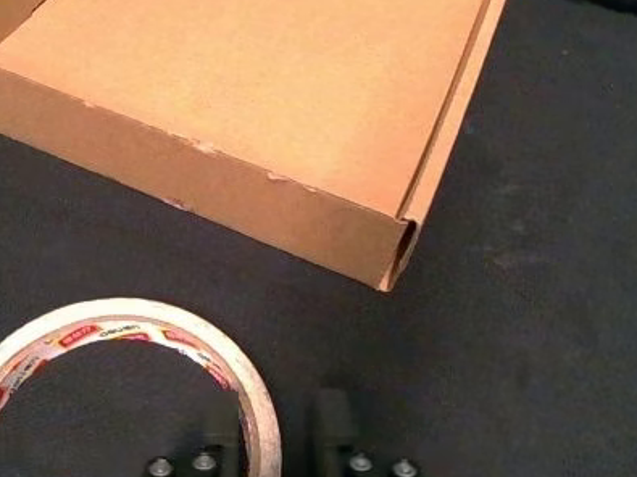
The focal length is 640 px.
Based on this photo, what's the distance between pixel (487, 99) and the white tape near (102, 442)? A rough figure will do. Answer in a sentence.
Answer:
The distance from pixel (487, 99) to the white tape near (102, 442) is 209 millimeters.
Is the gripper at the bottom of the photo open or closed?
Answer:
Open
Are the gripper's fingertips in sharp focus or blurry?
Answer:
The gripper's fingertips look blurry.
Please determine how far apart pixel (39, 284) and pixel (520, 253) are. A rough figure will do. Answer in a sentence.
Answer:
In the real scene, pixel (39, 284) and pixel (520, 253) are separated by 167 millimeters, point to point.
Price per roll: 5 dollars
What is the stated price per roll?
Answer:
5 dollars
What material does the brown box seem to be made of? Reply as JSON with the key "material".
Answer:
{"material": "cardboard"}
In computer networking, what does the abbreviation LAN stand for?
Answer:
Local area network
